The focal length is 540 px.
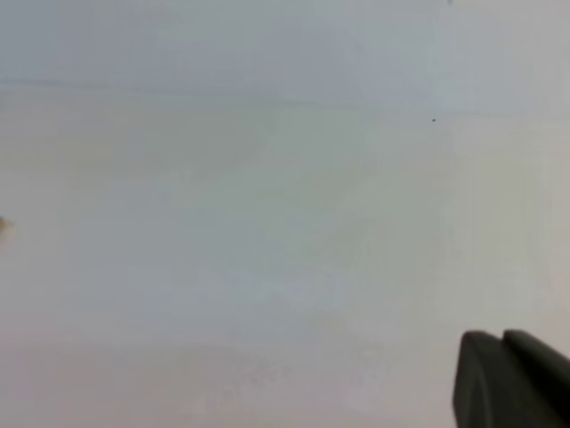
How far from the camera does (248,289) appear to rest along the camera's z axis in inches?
13.70

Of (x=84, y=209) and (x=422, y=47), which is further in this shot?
(x=422, y=47)

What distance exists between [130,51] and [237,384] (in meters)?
0.363

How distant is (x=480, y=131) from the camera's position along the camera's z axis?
52.6 cm

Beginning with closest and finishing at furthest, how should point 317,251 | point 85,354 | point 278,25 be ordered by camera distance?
point 85,354, point 317,251, point 278,25

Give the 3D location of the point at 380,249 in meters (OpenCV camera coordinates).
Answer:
(0.076, 0.014, 0.389)

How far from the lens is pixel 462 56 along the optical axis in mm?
527

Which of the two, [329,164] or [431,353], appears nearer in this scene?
[431,353]

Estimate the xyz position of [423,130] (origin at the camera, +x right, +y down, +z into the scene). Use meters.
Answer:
(0.142, -0.095, 0.520)

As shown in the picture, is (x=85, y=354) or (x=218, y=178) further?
(x=218, y=178)

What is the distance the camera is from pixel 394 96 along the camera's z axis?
0.547 m

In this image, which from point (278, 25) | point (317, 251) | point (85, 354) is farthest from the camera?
point (278, 25)

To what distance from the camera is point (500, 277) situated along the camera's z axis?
37.4cm

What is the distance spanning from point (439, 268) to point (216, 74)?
294 mm

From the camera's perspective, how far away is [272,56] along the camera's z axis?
1.728 feet

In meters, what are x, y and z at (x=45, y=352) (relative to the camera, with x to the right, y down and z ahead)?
(-0.124, 0.066, 0.295)

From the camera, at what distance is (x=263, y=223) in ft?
1.318

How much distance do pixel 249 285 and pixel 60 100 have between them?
29.6cm

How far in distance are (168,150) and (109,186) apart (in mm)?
68

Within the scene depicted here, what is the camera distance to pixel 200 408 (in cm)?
27.8

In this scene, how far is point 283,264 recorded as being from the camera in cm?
36.9

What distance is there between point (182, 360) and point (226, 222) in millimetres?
127

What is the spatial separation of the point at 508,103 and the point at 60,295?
1.492 ft
